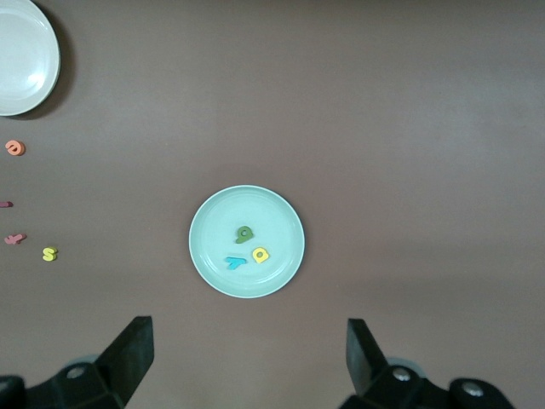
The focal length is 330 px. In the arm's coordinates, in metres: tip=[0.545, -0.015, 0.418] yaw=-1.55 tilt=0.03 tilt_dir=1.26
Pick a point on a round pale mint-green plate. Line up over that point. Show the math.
Round pale mint-green plate: pixel (256, 208)
Spot straight below the gripper: (273, 215)
Offset right in the picture ≈ -0.030 m
Offset up in the picture ≈ 0.013 m
Picture right, in the arm's axes = (cos(yaw), sin(yaw)) = (cos(-1.55), sin(-1.55)) = (0.021, -1.000)
Picture up, in the arm's axes = (-sin(yaw), cos(yaw)) = (1.000, 0.021)
Move = offset right × picture right + offset up × picture up = -0.030 × (0.021, -1.000) + 0.013 × (1.000, 0.021) = (0.012, 0.030) m
Target = tip + move = (0.545, -0.015) + (0.012, 0.030) = (0.557, 0.015) m
Length of the move = √(0.012² + 0.030²) = 0.032 m
Lined up before moving (within 0.02 m)? 0.032 ≥ 0.02, so no
